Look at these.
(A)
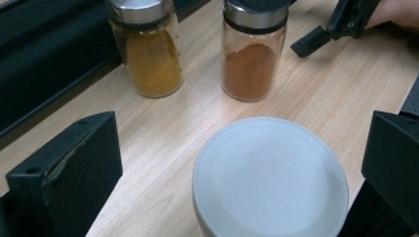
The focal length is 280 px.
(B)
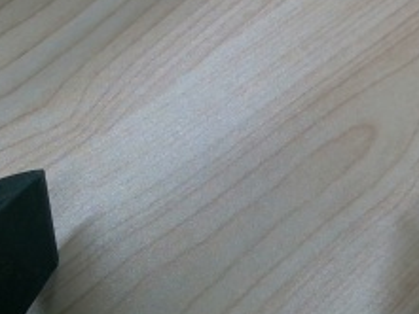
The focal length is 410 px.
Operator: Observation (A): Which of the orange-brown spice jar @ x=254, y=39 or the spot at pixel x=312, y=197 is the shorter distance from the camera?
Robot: The spot at pixel x=312, y=197.
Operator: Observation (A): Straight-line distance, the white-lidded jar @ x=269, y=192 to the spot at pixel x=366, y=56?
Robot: 28.4 cm
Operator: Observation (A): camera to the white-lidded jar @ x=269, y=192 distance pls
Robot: The depth is 8.5 cm.
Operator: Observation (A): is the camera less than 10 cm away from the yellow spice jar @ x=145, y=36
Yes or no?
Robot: No.
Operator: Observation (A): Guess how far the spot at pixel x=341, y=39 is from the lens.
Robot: The camera is 32.1 cm from the spot at pixel x=341, y=39.
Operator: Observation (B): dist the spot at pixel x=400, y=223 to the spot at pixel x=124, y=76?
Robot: Estimated: 7.3 cm.
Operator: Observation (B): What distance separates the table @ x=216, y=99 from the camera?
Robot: I'd estimate 10.0 cm.
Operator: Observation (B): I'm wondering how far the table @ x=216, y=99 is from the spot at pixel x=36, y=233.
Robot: 5.1 cm
